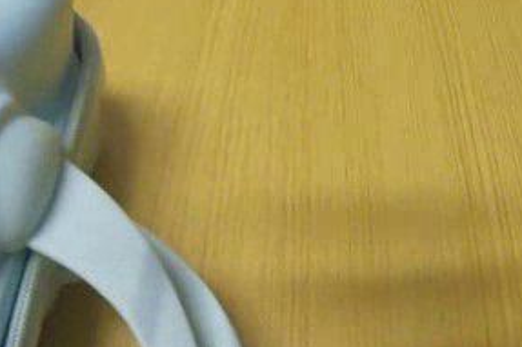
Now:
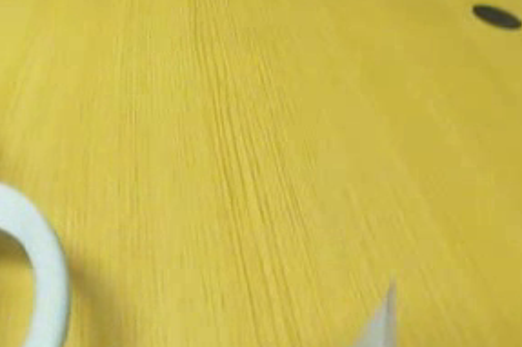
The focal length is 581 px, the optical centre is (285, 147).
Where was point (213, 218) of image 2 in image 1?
[456, 211]
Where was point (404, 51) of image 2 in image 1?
out of view
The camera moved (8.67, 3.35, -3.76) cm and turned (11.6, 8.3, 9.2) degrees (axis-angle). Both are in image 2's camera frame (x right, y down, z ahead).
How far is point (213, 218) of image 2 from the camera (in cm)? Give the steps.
Match in image 1: (456, 211)
Lens distortion: too large to triangulate
Depth ≈ 29.3 cm
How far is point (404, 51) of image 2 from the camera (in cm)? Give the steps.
Match in image 1: out of view, so can't triangulate
Depth ≈ 46.4 cm
